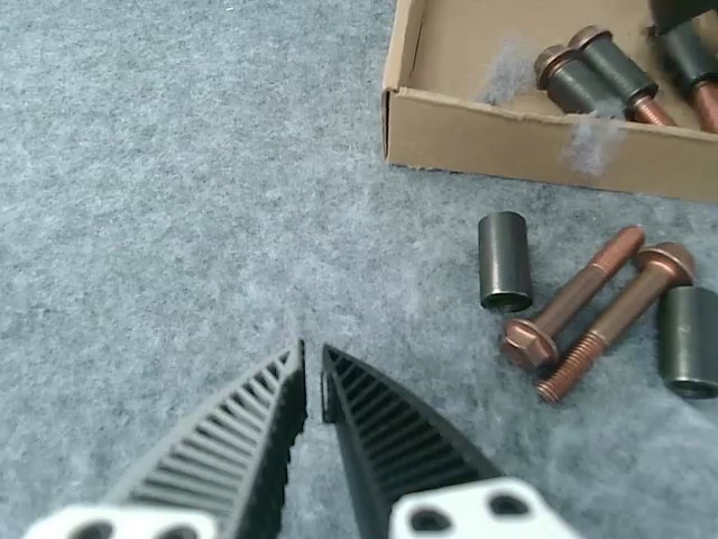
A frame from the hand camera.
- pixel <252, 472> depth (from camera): 0.09 m
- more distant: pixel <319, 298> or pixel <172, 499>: Pixel <319, 298>
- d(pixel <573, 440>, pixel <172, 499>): 0.13 m
